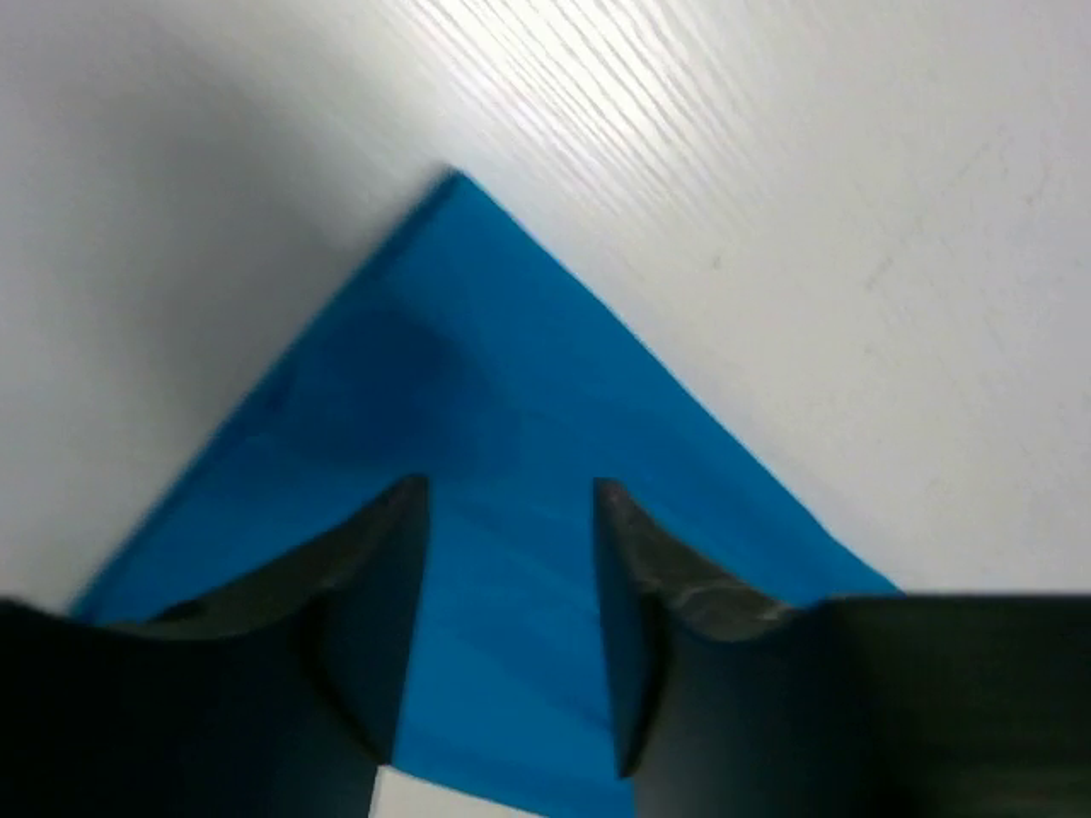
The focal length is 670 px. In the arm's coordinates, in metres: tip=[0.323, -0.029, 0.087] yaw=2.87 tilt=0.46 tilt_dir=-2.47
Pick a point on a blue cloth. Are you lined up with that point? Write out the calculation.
Blue cloth: pixel (464, 365)
Spot straight below the gripper: (451, 356)
Error right in the image ~ 0.004 m
Error up in the image ~ -0.004 m
Image right, in the arm's axes = (cos(yaw), sin(yaw)) = (cos(2.87), sin(2.87)) = (-0.963, 0.268)
Image up, in the arm's axes = (-sin(yaw), cos(yaw)) = (-0.268, -0.963)
Move = error right * image right + error up * image up = 0.004 * (-0.963, 0.268) + (-0.004) * (-0.268, -0.963) = (-0.003, 0.005) m
Target = tip + move = (0.323, -0.029) + (-0.003, 0.005) = (0.320, -0.024) m
Distance to move = sqrt((-0.003)**2 + 0.005**2) = 0.006 m
Lined up (within 0.02 m)? 0.006 < 0.02, so yes
